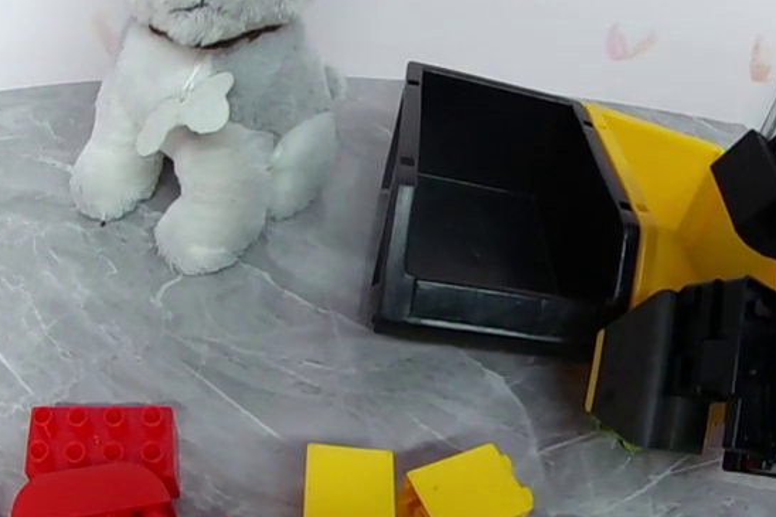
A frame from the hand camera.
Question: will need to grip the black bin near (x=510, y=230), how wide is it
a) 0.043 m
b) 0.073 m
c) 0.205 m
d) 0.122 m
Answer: d

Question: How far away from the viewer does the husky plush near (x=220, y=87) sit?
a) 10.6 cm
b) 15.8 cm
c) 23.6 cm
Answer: c

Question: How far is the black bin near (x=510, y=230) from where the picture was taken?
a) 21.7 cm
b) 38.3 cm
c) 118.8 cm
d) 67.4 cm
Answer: b

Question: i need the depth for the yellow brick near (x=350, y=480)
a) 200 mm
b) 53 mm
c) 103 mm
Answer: a

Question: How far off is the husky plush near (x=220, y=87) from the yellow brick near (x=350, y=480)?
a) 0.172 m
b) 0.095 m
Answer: a

